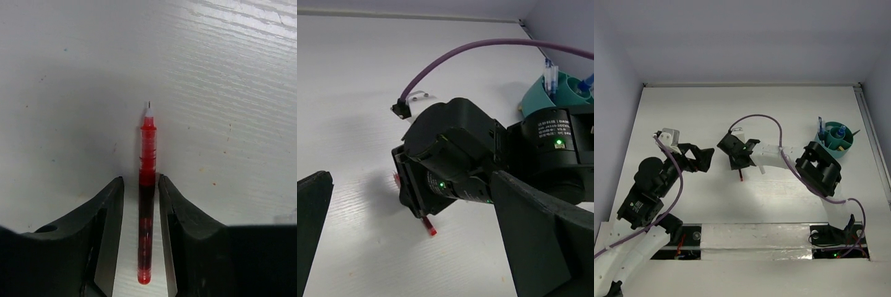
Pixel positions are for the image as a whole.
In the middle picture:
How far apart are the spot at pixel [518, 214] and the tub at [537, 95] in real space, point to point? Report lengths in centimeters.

Roughly 53.0 cm.

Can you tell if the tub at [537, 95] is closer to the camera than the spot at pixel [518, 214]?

No.

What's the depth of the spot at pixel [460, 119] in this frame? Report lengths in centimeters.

Roughly 21.5 cm.

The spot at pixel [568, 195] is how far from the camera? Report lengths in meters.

Roughly 0.217 m.

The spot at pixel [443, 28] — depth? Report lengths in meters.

Roughly 0.722 m.

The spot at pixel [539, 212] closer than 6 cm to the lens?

No.

